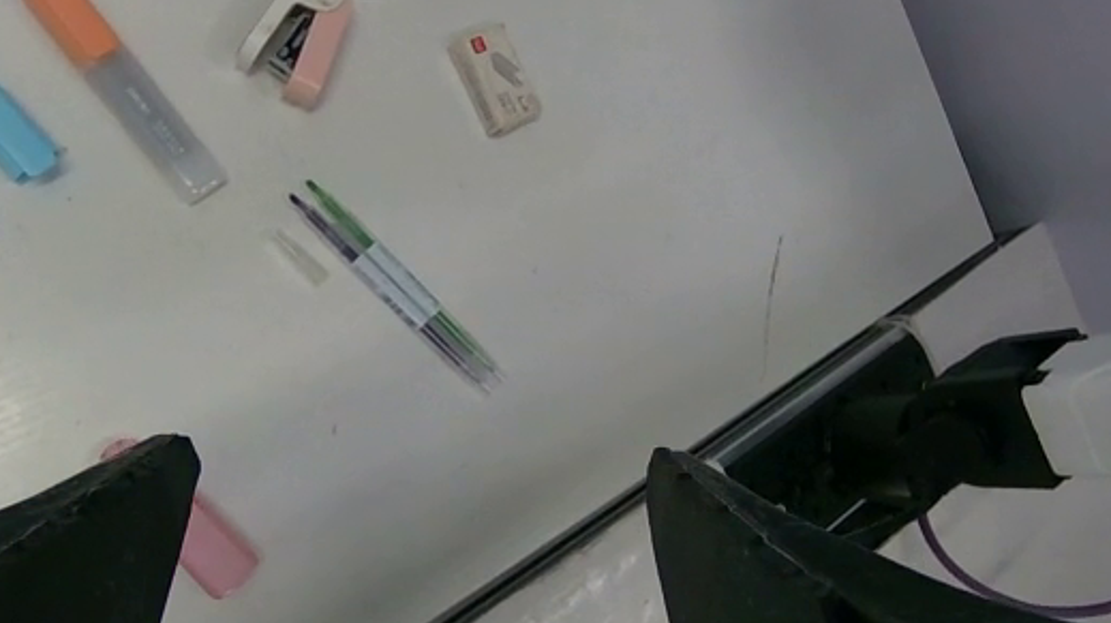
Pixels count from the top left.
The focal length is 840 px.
Compute the norm of the vector from the pink highlighter at pixel (x=219, y=557) to the labelled white eraser at pixel (x=504, y=97).
A) 17.0cm
B) 6.2cm
C) 28.0cm
D) 10.3cm
Answer: C
Let me know whether the labelled white eraser at pixel (x=504, y=97) exceeds 6.4cm in width.
A) No
B) Yes
Answer: A
depth from camera for the pink highlighter at pixel (x=219, y=557)
A) 37.9cm
B) 26.4cm
Answer: A
How long is the labelled white eraser at pixel (x=504, y=97) in actual size?
A) 8.4cm
B) 5.8cm
C) 12.0cm
Answer: B
Estimate depth: the labelled white eraser at pixel (x=504, y=97).
A) 45.9cm
B) 14.5cm
C) 25.8cm
D) 81.6cm
Answer: A
